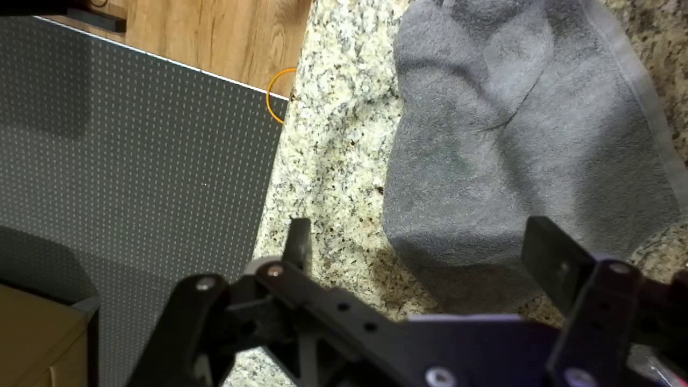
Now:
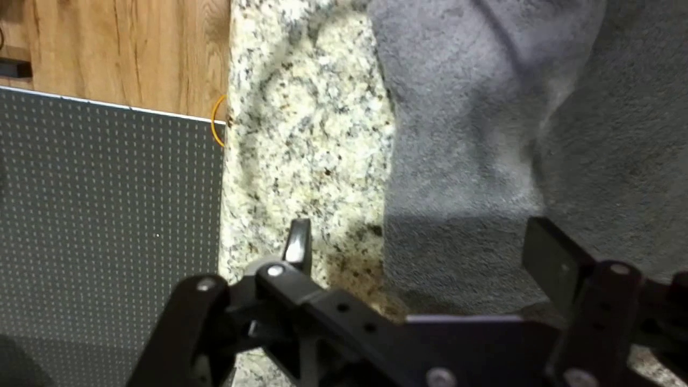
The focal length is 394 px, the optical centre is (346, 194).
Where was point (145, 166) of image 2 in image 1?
[205, 123]
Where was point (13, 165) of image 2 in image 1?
[97, 104]
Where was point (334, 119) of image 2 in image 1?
[363, 106]
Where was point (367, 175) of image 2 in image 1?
[379, 149]
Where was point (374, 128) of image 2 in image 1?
[389, 117]
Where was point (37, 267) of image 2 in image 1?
[102, 195]
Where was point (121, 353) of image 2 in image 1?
[157, 280]
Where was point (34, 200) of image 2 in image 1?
[109, 137]
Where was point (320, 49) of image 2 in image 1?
[361, 59]
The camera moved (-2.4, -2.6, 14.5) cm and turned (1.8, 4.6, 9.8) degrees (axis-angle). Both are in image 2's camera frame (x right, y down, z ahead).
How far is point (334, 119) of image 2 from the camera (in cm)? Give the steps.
Match in image 1: (363, 106)
Lens distortion: small
Corrected for the turn = (363, 106) rotated by (-1.8, -4.6, -9.8) degrees = (317, 120)
Shift in x = 317 - 334 = -17 px
Pixels from centre = 317 - 346 = -29 px
Depth = (focal length * move right - pixels from centre * move ahead) / shift = (394 * (-2.4) - (-29) * 14.5) / (-17) = (-945.6 - (-420.5)) / (-17) = -525.1 / (-17) = 30.9 cm
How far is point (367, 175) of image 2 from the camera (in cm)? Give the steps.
Match in image 1: (379, 149)
Lens distortion: small
Corrected for the turn = (379, 149) rotated by (-1.8, -4.6, -9.8) degrees = (340, 159)
Shift in x = 340 - 367 = -27 px
Pixels from centre = 340 - 346 = -6 px
Depth = (focal length * move right - pixels from centre * move ahead) / shift = (394 * (-2.4) - (-6) * 14.5) / (-27) = (-945.6 - (-87)) / (-27) = -858.6 / (-27) = 31.8 cm
